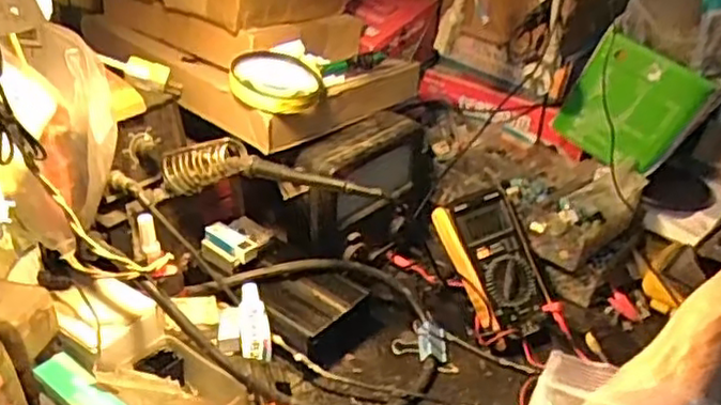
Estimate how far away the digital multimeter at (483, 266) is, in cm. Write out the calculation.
Edges: (464, 196), (523, 340)
Actual size ≈ 17.1 cm
Size in pixels = √((523 − 464)² + (340 − 196)²) = 156 px
Focal length ≈ 720 px
Depth = focal length × actual size ÷ size in pixels = 720 × 17.1 ÷ 156 = 78.9 cm
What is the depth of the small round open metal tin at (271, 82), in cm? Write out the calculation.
Edges: (229, 82), (324, 82)
Actual size ≈ 9.9 cm
Size in pixels = 324 − 229 = 95 px
Depth = focal length × actual size ÷ size in pixels = 720 × 9.9 ÷ 95 = 75.0 cm
